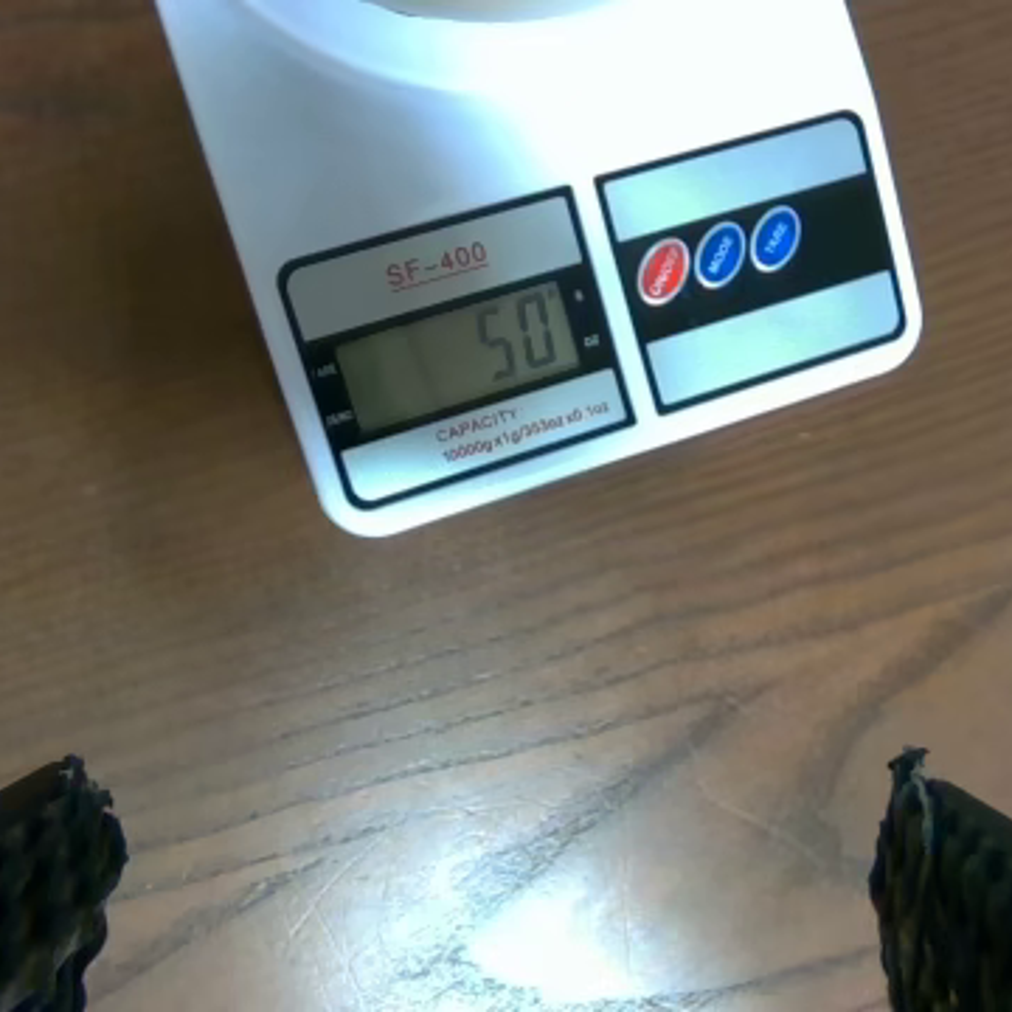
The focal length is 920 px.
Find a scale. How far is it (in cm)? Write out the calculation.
Pixel: (563, 200)
Edges: (246, 277), (865, 83)
Apparent span = √((865 - 246)² + (277 - 83)²) = 649 px
Actual span ≈ 15.0 cm
Distance from the camera = focal length × actual span / apparent span = 920 × 15.0 / 649 = 21.3 cm
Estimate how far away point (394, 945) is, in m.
0.21
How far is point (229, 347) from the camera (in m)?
0.21
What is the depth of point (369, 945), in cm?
21.2
